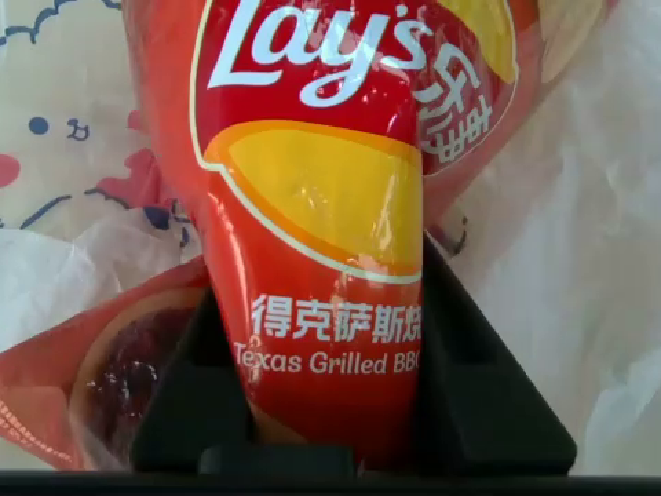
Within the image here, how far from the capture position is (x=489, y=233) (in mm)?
180

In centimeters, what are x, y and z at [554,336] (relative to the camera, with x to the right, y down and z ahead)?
(8.3, 3.3, 17.4)

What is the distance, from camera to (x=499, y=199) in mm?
180

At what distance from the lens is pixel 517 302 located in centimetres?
17.7

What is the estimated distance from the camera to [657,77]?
0.158 metres

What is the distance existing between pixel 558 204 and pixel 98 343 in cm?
16.3

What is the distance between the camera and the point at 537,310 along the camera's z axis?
0.578ft

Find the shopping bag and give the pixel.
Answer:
(6, 276)

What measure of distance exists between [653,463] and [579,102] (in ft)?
0.424

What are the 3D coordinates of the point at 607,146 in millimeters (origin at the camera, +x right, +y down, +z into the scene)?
(99, -37, 170)

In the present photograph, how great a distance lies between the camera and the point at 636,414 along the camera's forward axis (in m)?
0.169

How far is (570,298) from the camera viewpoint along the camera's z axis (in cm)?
17.4

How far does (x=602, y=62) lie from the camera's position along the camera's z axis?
6.41 inches

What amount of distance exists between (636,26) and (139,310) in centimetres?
17.7

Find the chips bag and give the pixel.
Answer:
[316,164]

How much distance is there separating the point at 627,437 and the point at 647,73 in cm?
12.6
